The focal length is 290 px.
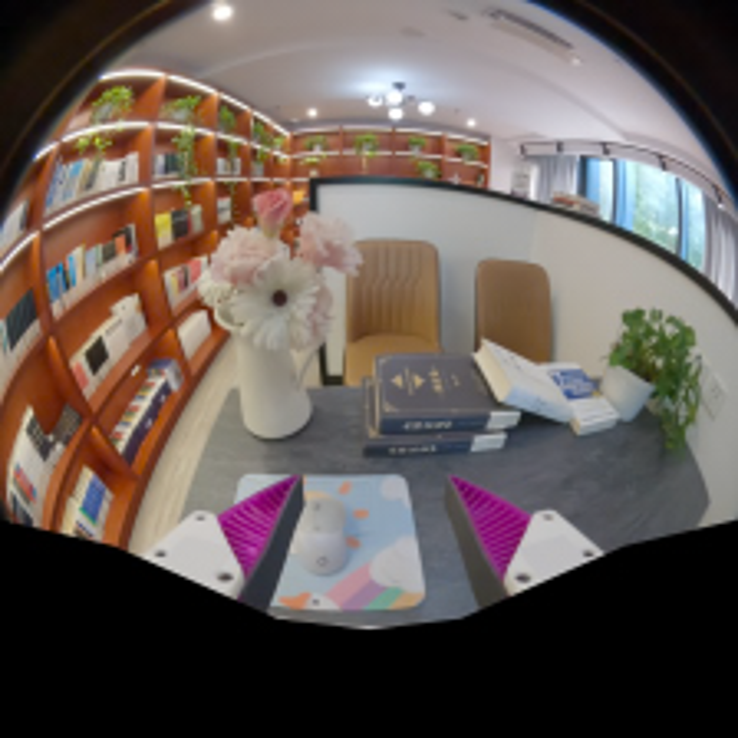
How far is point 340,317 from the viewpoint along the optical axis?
1.503m

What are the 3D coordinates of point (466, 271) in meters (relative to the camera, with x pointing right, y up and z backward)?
(0.486, 0.485, -1.341)

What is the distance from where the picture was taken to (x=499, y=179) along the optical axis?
11.371 ft

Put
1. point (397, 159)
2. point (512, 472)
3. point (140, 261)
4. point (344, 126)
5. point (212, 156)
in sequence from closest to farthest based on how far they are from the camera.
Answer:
point (512, 472) < point (140, 261) < point (212, 156) < point (344, 126) < point (397, 159)

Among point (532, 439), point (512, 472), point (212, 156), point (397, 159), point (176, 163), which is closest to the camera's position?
point (512, 472)

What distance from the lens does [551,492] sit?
0.358 meters

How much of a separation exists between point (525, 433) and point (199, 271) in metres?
2.292

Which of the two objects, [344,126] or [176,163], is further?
[344,126]

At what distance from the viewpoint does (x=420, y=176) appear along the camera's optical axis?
3687 millimetres

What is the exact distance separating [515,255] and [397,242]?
0.665 metres

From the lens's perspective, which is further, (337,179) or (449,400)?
(337,179)

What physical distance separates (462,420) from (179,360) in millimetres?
1784

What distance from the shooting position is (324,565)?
0.920ft

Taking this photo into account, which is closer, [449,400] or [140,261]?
[449,400]

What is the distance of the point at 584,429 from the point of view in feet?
1.449

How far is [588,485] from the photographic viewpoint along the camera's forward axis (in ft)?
1.158

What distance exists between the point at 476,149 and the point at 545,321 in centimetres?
406.8

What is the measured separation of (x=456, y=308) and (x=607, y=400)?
3.379 feet

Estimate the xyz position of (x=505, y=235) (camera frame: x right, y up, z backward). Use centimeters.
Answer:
(69.1, 67.3, -123.5)

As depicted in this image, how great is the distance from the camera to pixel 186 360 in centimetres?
160.9

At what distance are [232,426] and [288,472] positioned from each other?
15.4 cm

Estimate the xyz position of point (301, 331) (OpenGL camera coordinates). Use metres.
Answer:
(-0.078, 0.042, -0.321)

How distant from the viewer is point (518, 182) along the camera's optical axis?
3.660 feet
